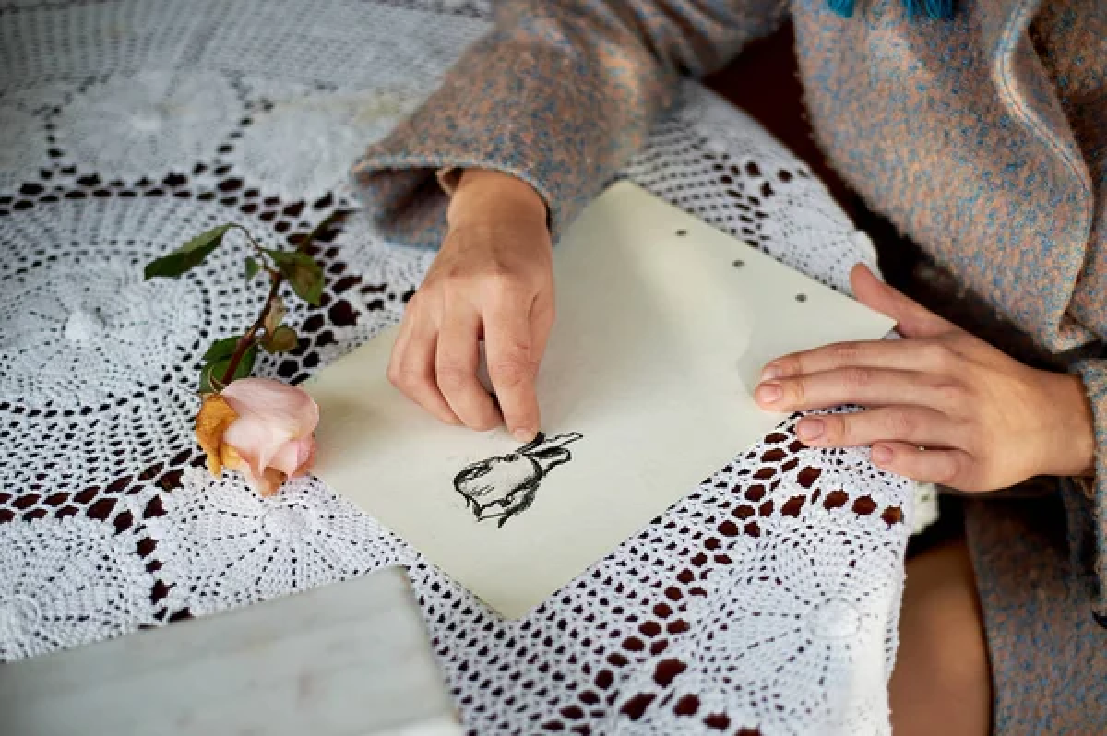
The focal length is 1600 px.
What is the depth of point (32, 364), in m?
0.829
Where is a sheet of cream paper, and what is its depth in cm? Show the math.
Position in the image: (595, 399)
Endpoints: (384, 521), (805, 277)
Size in pixels = sqrt((805 - 384)^2 + (521 - 277)^2) = 487 px
Actual size ≈ 24.0 cm
Depth = focal length * actual size / size in pixels = 1600 * 24.0 / 487 = 78.9 cm
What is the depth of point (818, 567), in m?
0.715
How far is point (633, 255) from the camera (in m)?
0.880
